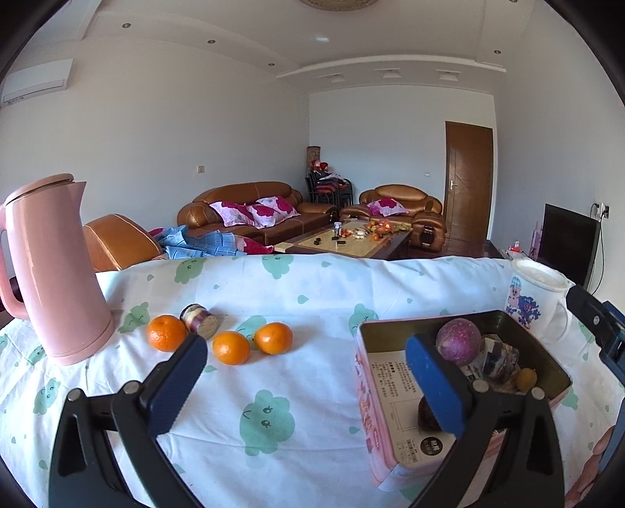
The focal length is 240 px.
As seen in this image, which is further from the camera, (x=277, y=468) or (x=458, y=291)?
(x=458, y=291)

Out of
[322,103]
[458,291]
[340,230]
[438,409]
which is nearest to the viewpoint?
[438,409]

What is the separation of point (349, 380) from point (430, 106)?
458.0cm

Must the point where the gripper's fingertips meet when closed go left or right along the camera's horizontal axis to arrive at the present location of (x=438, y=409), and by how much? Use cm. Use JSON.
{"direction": "right", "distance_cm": 4.9}

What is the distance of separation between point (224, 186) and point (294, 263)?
2.733 metres

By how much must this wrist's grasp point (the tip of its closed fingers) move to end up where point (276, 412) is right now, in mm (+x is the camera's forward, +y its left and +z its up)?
(42, 24, -86)

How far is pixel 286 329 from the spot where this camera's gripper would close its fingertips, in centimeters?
11.8

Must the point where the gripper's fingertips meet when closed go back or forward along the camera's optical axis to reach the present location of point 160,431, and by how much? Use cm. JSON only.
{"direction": "back", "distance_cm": 7.7}

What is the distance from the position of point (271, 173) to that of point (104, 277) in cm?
359.5

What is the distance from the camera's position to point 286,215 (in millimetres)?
2911

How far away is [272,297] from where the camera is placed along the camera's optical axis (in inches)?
12.01

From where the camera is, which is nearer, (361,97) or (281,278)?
(281,278)

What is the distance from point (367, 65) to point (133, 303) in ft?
13.364

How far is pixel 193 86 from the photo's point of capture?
2020 mm

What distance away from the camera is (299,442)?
0.476 feet

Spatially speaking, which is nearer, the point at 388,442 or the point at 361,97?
the point at 388,442

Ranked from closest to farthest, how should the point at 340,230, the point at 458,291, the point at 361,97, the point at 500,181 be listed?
the point at 458,291
the point at 340,230
the point at 500,181
the point at 361,97

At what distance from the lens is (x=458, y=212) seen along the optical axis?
11.358ft

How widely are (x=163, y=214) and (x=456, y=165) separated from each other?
439.9cm

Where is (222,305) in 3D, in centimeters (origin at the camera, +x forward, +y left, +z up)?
(29.8, 10.9, -5.0)

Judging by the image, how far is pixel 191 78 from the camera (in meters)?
1.943

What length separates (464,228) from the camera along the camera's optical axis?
3487mm

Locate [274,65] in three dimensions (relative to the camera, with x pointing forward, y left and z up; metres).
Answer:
(2.735, 0.484, 3.171)

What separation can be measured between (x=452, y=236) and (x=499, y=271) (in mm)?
4079

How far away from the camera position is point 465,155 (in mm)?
3073

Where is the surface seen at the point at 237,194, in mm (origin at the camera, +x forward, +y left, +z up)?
(2773, 838, 905)

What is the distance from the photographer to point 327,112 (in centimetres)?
393.9
